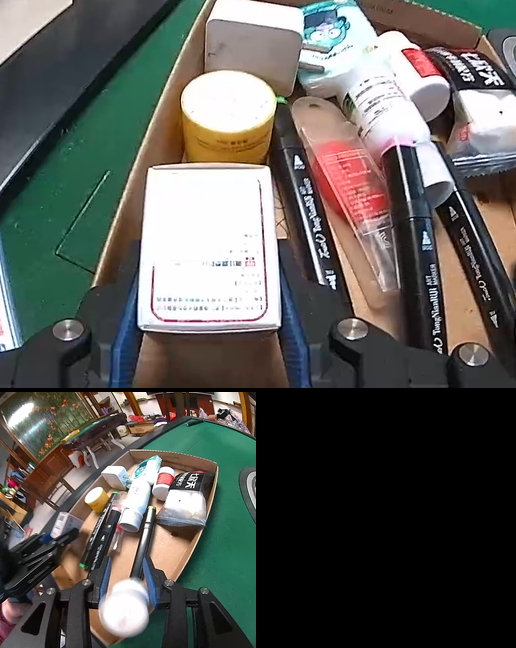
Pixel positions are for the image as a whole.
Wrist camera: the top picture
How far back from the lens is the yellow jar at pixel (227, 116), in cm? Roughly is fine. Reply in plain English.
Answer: About 16 centimeters from the camera.
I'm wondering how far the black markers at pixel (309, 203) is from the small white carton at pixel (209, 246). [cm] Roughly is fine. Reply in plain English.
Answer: Straight line: 7 centimeters.
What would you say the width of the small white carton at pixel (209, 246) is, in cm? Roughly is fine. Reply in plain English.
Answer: About 3 centimeters across.
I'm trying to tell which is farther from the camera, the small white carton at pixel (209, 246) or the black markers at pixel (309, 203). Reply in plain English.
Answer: The black markers.
